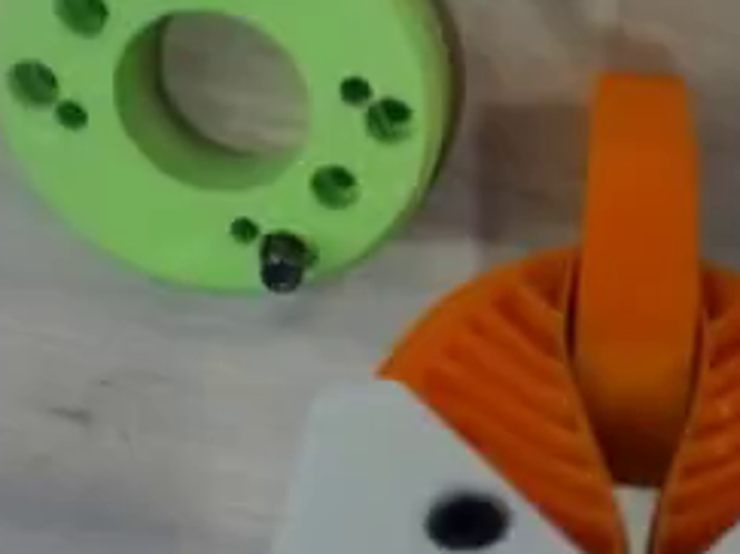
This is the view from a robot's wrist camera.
Q: Depth check: is the surface at (214,412) in front of the surface at (555,68) from the camera's point of view?
A: no
Q: Range to the surface at (245,184), in inches?
A: Maybe 9.5 inches.
Q: Determine whether the surface at (172,147) is positioned at a distance of less than 4.4 inches from the camera.
A: no
Q: How far away does the surface at (214,308) sit from the point where this was shot, in inches?
A: 10.9 inches from the camera.
Q: Range to the small dark screw at pixel (278,263), in inches?
A: Roughly 9.4 inches from the viewpoint.
Q: quick q: the surface at (461,86) under 4.4 inches from the cam?
A: no
